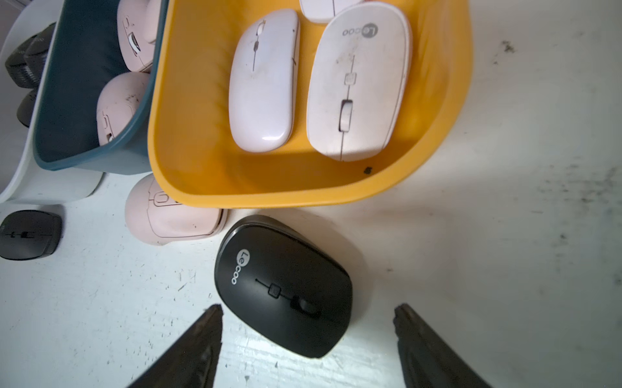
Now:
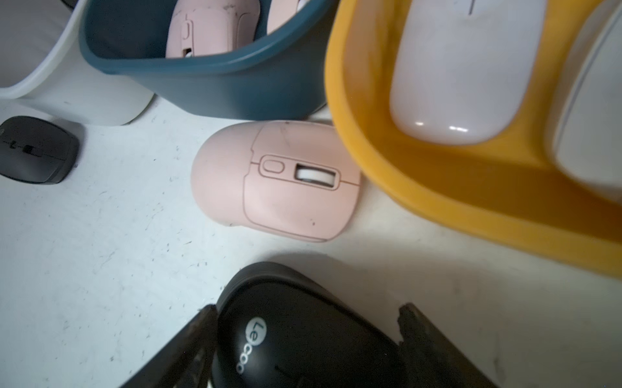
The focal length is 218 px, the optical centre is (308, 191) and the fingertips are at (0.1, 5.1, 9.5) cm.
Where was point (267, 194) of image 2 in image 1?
[163, 217]
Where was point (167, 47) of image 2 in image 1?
[99, 136]
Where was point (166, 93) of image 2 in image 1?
[103, 168]
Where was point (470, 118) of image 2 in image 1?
[269, 131]
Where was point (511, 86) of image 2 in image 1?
[282, 107]
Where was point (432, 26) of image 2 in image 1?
[239, 82]
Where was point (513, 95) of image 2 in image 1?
[284, 111]
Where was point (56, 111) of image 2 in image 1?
[38, 201]
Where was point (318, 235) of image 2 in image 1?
[201, 232]
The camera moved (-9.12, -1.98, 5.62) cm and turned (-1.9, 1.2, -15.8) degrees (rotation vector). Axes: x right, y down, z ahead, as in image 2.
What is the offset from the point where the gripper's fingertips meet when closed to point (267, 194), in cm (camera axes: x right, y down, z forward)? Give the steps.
Match in image 1: (163, 217)
Lens distortion: small
With the camera's turn undone = (163, 217) rotated by (1.9, -1.2, 15.8) degrees = (156, 169)
Disparity in x = 156 − 267 = -111 px
Pixels from centre = 156 − 308 = -152 px
Depth = (focal length × move right − pixels from centre × move ahead) / disparity = (218 × (-9.12) − (-152) × 5.62) / (-111) = (-1988.16 − (-854.24)) / (-111) = -1133.92 / (-111) = 10.2 cm
Right of the camera = (x − centre x) × depth / focal length = (267 − 308) × 10.2 / 218 = -1.9 cm
Down from the camera = (y − centre y) × depth / focal length = (194 − 191) × 10.2 / 218 = 0.1 cm
From the fingertips = (right, down, depth) − fingertips = (-1.9, 0.1, 10.2) − (0.1, 5.1, 9.5) = (-2.0, -5.0, 0.7) cm
Between the fingers? no
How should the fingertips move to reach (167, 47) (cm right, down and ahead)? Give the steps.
Match in image 1: (99, 136)
Lens distortion: small
With the camera's turn undone = (99, 136) rotated by (1.9, -1.2, 15.8) degrees = (112, 70)
Disparity in x = 112 − 167 = -55 px
Pixels from centre = 112 − 308 = -196 px
Depth = (focal length × move right − pixels from centre × move ahead) / disparity = (218 × (-9.12) − (-196) × 5.62) / (-55) = (-1988.16 − (-1101.52)) / (-55) = -886.64 / (-55) = 16.1 cm
Right of the camera ≈ -10.4 cm
Down from the camera ≈ -9.9 cm
From the fingertips = (right, down, depth) − fingertips = (-10.4, -9.9, 16.1) − (0.1, 5.1, 9.5) = (-10.5, -15.0, 6.6) cm
Between the fingers? no
